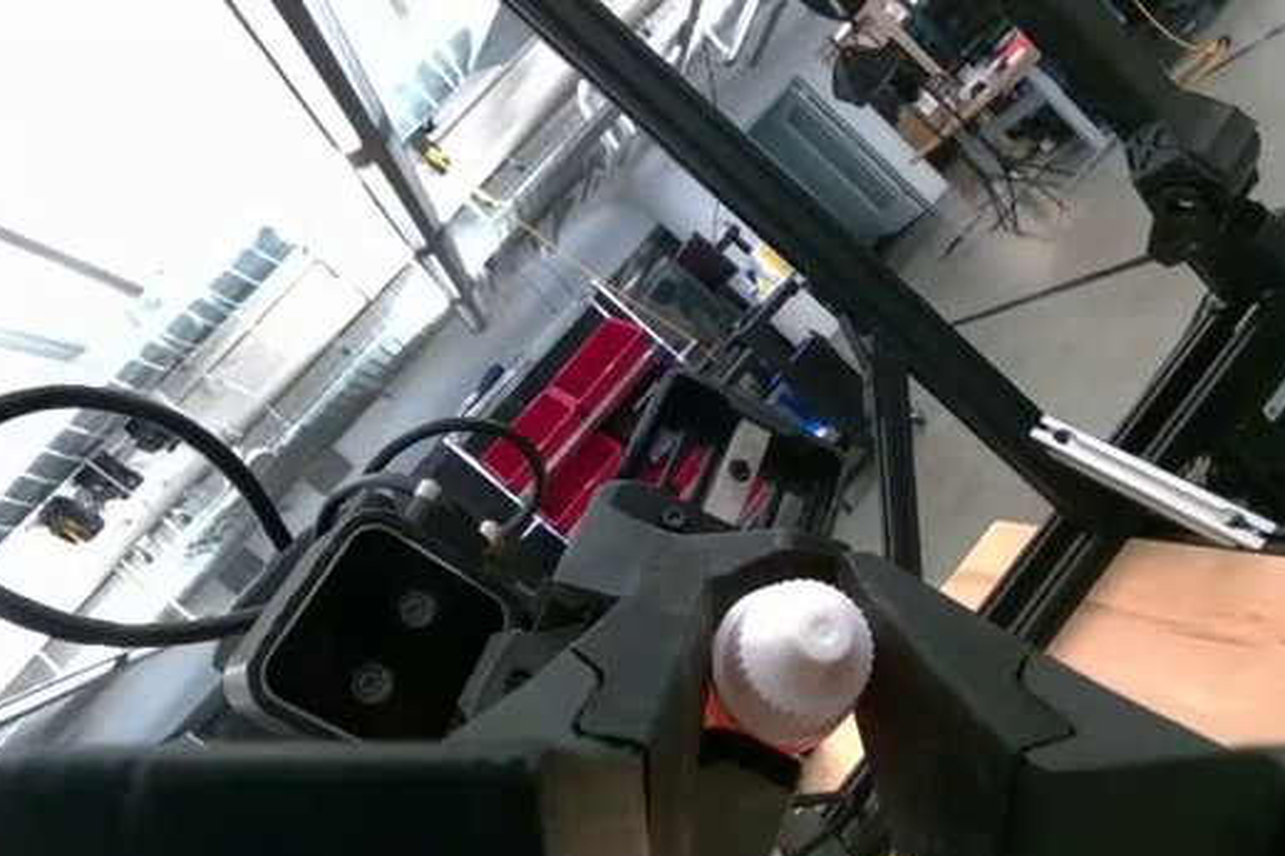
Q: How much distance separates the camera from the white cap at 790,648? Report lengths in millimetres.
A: 85 mm.
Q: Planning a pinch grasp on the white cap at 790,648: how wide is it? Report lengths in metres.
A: 0.016 m.
